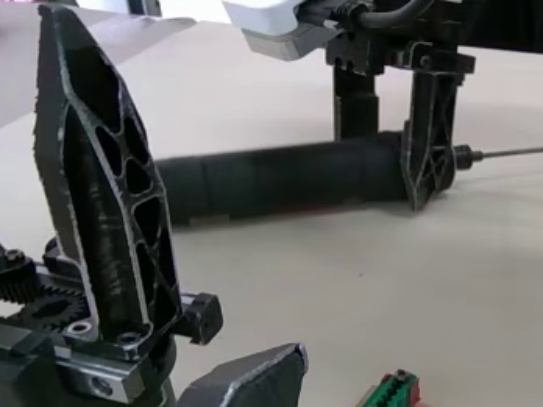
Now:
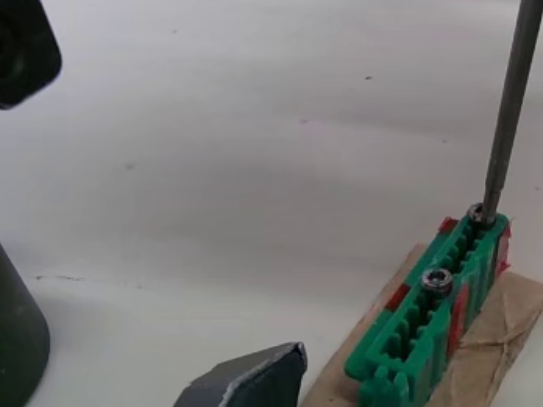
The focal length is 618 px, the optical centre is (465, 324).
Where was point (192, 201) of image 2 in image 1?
hidden
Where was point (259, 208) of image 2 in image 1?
hidden
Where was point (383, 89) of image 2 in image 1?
[364, 289]
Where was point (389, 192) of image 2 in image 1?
[360, 358]
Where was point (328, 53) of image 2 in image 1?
[332, 264]
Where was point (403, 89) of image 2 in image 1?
[376, 289]
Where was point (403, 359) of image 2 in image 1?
out of view
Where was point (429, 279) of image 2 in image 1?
out of view
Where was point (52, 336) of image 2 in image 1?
out of view
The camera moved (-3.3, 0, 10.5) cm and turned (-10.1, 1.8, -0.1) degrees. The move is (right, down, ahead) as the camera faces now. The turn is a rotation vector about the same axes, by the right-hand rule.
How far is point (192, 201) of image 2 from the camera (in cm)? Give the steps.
Match in image 1: hidden, so can't triangulate
Estimated depth: about 13.3 cm
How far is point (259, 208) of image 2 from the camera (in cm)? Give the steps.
Match in image 1: hidden, so can't triangulate
Estimated depth: about 13.4 cm
